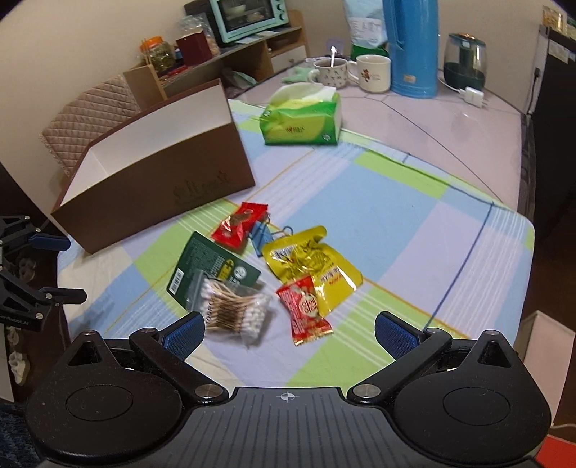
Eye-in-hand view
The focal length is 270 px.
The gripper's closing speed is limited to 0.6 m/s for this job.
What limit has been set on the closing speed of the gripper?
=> The closing speed of the gripper is limited to 0.6 m/s.
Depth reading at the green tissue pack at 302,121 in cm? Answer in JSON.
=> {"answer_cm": 40.8}
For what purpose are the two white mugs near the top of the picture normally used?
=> Drinking hot beverages
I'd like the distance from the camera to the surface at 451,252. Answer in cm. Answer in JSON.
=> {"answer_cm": 28.5}
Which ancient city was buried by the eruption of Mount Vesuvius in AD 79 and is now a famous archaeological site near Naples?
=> The city was Pompeii.
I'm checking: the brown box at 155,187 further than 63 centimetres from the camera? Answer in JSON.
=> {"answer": false}
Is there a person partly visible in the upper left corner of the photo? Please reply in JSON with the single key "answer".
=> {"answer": "yes"}
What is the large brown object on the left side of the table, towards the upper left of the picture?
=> An open cardboard box
